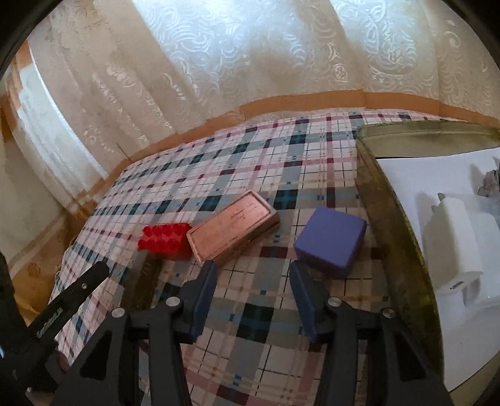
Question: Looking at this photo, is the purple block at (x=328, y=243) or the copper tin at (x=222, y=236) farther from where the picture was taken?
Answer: The copper tin.

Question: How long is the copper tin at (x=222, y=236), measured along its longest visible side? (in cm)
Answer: About 7.3 cm.

